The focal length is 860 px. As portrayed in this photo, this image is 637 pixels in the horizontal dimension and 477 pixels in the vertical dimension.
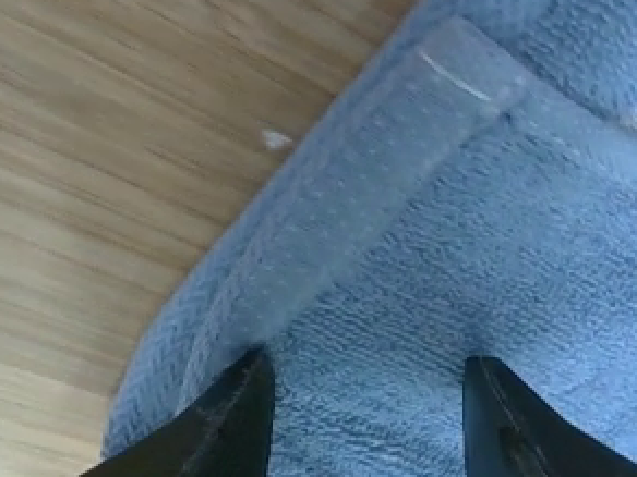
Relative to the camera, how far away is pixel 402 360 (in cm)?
15.4

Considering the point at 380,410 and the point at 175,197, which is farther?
the point at 380,410

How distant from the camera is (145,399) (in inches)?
5.91

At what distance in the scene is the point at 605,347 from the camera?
15.7 centimetres

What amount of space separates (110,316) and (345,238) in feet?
0.13

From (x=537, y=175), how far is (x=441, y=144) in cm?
1.8

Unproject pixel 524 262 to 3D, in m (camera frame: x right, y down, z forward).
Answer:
(0.036, 0.004, 0.145)

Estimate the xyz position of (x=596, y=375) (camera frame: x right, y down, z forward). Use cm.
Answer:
(5.4, 2.6, 16.0)

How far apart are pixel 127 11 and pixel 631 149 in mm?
80

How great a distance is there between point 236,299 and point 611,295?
2.64 inches

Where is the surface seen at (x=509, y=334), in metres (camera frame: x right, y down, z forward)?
(0.035, 0.017, 0.153)

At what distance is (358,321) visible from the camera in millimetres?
148

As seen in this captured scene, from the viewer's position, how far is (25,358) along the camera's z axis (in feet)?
0.48

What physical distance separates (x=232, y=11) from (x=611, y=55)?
5.7 centimetres

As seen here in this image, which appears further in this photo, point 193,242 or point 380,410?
point 380,410

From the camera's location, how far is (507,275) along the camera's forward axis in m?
0.15

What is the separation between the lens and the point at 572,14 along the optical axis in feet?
0.41

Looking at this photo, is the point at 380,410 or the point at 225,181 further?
the point at 380,410

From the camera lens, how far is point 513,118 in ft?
0.43

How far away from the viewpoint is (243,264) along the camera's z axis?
138 mm

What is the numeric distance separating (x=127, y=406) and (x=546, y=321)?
0.08 metres
